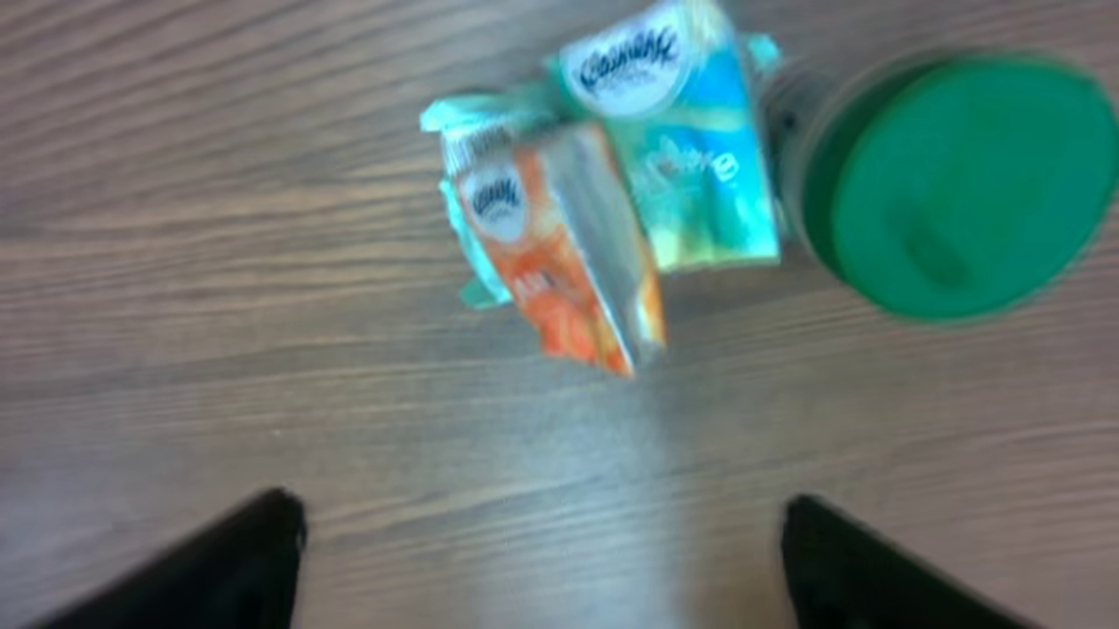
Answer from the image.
How far is the packet near (542, 193) from the white label near (626, 63)?
(a) 4.0 centimeters
(b) 2.2 centimeters
(c) 1.2 centimeters
a
How much distance separates the camera from the packet near (542, 193)?
(a) 8.3 centimeters
(b) 15.1 centimeters
(c) 27.5 centimeters
b
How much distance separates the camera from the white label near (626, 63)?
(a) 6.8 centimeters
(b) 14.7 centimeters
(c) 3.1 centimeters
b
